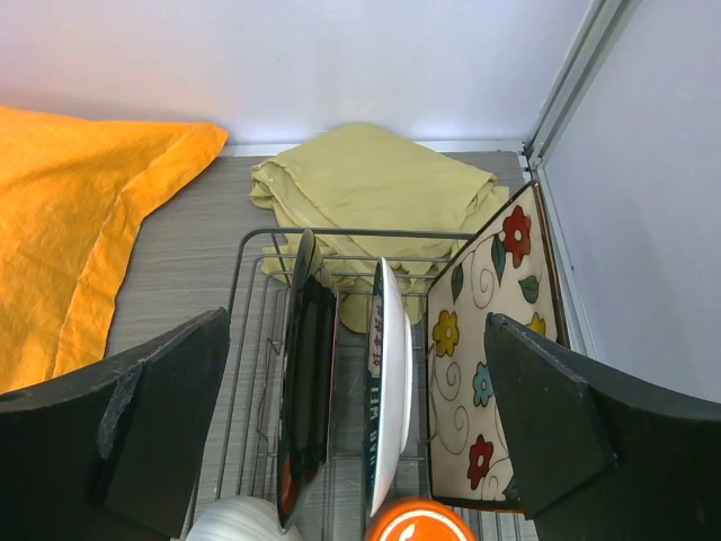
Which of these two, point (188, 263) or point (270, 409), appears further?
point (188, 263)

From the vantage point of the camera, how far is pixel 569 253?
583mm

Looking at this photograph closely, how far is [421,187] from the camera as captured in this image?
52.7 cm

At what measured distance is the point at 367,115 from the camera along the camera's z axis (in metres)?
0.60

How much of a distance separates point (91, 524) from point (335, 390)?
1.269 feet

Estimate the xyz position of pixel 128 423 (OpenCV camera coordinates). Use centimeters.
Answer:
(-4.7, 3.1, 8.8)

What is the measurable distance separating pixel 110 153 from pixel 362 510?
446mm

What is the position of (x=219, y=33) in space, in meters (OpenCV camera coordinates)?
(-0.157, -0.260, 0.480)

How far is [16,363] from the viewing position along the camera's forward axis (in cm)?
39.3

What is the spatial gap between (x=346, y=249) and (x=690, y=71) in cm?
35.7

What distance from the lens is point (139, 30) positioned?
0.47 meters

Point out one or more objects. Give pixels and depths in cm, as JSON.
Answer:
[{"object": "square cream floral plate", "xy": [463, 375], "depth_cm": 38.4}, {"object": "brown dark-rimmed plate", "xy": [302, 395], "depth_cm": 25.2}]

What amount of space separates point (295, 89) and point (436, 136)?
211mm

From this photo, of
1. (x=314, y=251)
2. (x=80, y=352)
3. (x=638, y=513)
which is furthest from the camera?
(x=80, y=352)

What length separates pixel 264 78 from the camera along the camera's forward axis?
1.755 feet

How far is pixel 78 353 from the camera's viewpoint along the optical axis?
441 mm

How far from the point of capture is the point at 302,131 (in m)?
0.61

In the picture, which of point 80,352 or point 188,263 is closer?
point 80,352
